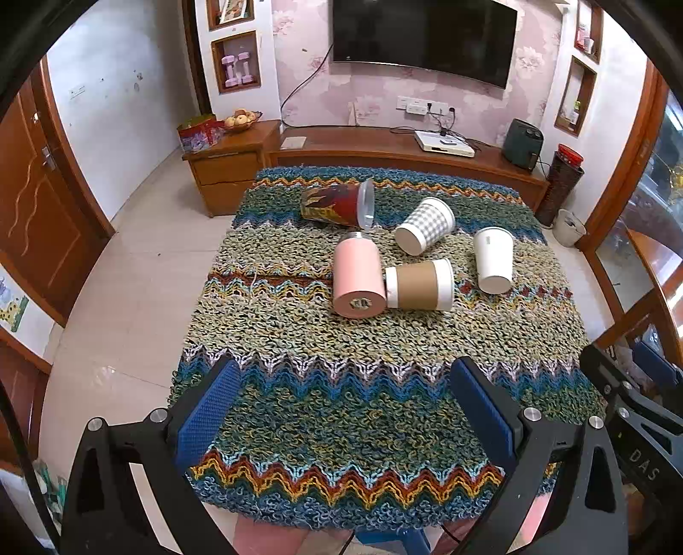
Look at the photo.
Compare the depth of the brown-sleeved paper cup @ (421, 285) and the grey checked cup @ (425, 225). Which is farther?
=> The grey checked cup
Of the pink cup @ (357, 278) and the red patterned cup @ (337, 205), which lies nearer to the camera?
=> The pink cup
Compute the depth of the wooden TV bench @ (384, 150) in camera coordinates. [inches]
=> 49.1 inches
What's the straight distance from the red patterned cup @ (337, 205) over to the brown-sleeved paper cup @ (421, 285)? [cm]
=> 18.5 centimetres
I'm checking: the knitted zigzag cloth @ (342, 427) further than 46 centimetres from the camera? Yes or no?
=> No
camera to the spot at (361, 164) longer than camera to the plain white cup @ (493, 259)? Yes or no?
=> Yes
